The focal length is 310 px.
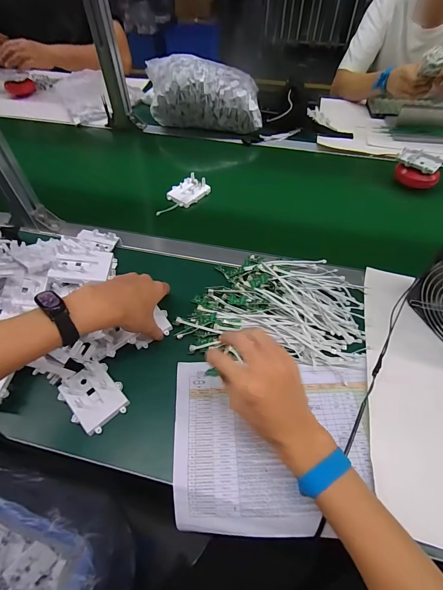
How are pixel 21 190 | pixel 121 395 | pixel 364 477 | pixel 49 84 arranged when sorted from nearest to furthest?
pixel 364 477, pixel 121 395, pixel 21 190, pixel 49 84

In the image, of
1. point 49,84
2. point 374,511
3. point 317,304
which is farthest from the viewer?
point 49,84

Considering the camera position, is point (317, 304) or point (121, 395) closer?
point (121, 395)

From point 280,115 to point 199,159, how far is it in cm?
25.7

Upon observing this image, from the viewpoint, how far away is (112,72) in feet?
2.454

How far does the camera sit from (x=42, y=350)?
293 mm

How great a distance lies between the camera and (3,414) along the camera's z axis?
1.347ft

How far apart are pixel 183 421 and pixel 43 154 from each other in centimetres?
130.8

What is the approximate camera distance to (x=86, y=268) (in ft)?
1.501

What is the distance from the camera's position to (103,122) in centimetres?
88.3

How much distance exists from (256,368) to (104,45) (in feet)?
2.640

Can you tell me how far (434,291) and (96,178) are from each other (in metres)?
1.458

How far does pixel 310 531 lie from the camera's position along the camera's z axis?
33.7 cm

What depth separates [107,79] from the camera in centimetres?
75.9

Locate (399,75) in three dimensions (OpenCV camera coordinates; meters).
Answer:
(0.455, -0.561, 0.793)

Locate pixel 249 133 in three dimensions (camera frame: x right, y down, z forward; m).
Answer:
(0.075, -0.426, 0.817)

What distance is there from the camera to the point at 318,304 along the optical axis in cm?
48.7

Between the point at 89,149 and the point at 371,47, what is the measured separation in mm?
1115

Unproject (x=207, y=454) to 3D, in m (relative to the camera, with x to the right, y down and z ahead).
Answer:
(-0.016, 0.194, 0.378)

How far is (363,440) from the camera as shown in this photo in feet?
1.265

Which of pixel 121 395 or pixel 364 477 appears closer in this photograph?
pixel 364 477

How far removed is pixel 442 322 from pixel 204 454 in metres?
0.385

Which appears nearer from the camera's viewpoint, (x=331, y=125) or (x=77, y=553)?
(x=77, y=553)
